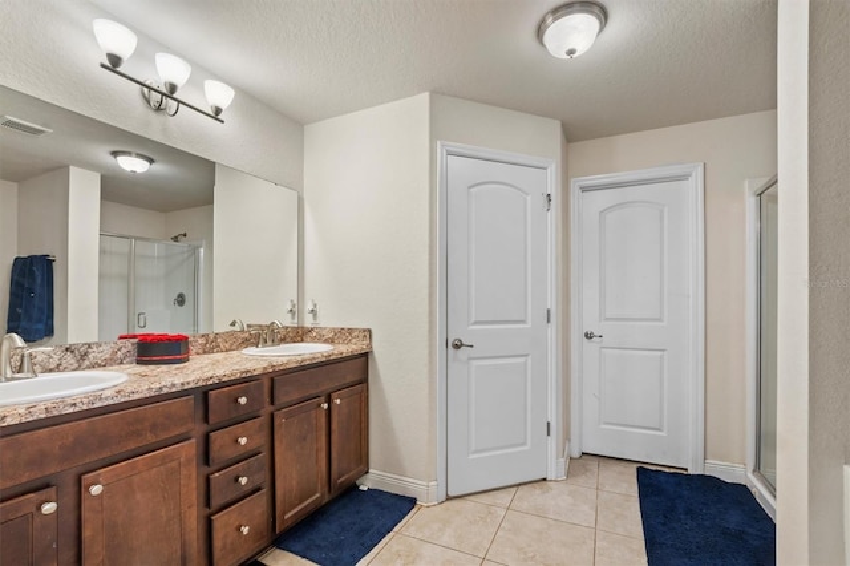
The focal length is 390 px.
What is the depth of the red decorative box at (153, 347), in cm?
171.6
